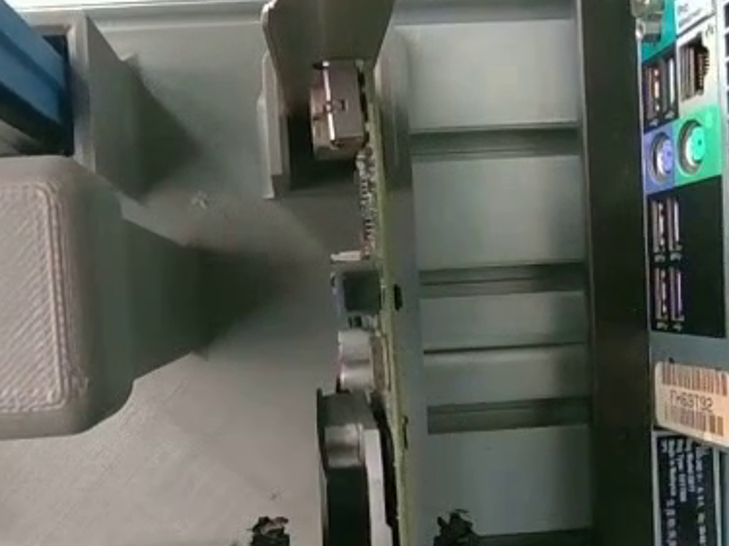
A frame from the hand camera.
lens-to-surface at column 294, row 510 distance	0.214 metres
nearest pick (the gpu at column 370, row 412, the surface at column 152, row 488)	The gpu at column 370, row 412
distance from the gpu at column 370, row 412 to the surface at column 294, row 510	0.083 metres
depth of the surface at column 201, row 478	0.212 metres
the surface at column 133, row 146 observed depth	0.208 metres
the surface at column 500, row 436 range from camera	0.224 metres
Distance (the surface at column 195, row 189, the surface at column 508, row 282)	0.094 metres
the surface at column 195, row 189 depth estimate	0.217 metres
